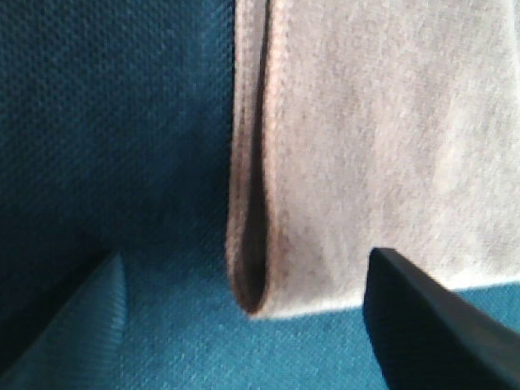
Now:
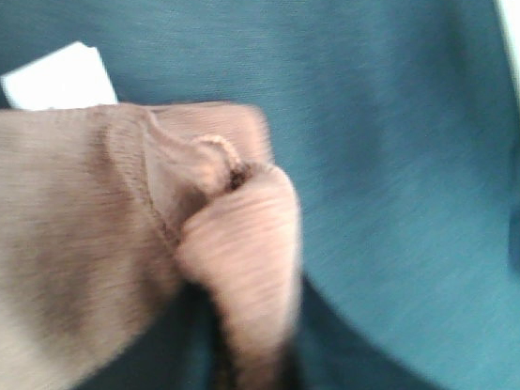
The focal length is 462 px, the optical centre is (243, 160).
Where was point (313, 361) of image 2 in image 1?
on the gripper
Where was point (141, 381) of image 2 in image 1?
on the gripper
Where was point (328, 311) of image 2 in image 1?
on the gripper
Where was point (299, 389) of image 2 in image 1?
on the gripper
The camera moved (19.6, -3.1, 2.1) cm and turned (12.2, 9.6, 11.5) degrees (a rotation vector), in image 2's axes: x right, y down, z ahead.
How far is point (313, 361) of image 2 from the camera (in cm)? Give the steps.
In image 1: it moves with the camera, so can't triangulate
Estimated depth ≈ 7.0 cm
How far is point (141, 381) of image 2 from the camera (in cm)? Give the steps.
In image 1: it moves with the camera, so can't triangulate
Estimated depth ≈ 6.4 cm
